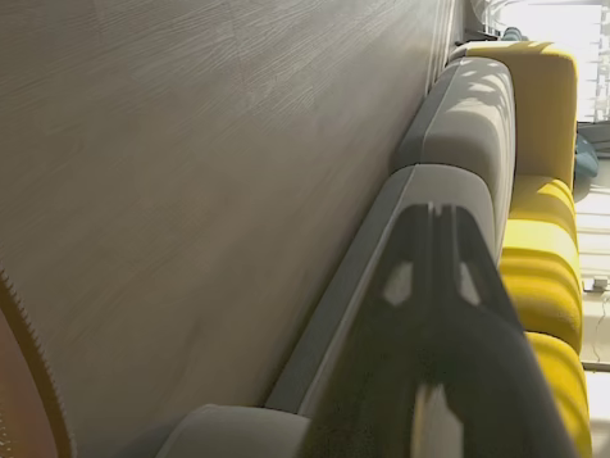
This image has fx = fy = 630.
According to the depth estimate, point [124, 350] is 0.86 m from the camera.
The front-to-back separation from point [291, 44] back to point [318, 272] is 0.23 m.
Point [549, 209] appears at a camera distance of 2.74 m.
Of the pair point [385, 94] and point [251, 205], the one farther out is point [385, 94].
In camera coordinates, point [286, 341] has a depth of 1.35 m.
